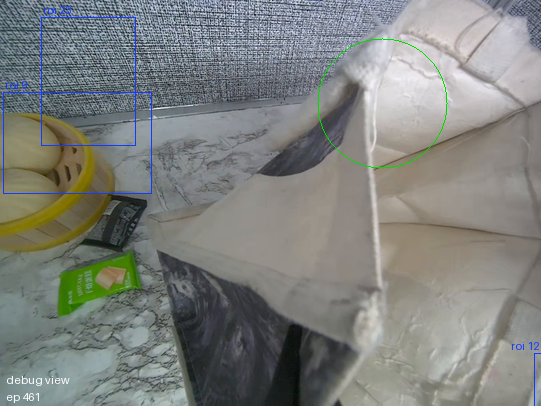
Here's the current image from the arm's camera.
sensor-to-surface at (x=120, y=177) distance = 38 centimeters
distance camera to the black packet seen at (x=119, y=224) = 34 centimeters
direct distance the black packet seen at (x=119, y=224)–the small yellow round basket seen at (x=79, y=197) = 5 centimeters
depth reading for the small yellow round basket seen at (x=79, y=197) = 31 centimeters
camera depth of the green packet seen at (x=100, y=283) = 31 centimeters
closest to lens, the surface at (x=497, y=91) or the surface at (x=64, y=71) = the surface at (x=497, y=91)
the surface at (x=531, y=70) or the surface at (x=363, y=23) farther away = the surface at (x=363, y=23)
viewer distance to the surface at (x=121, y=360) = 29 centimeters
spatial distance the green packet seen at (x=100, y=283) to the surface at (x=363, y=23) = 63 centimeters
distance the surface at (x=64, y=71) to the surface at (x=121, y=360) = 40 centimeters
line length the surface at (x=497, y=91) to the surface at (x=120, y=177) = 46 centimeters
